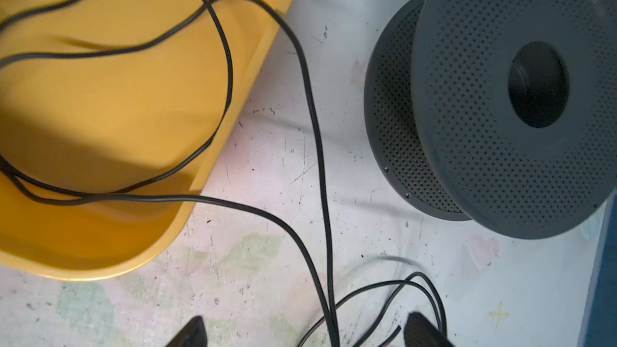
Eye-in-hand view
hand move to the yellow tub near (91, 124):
14.2 centimetres to the left / 4.0 centimetres up / 11.4 centimetres forward
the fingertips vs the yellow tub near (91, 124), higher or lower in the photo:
lower
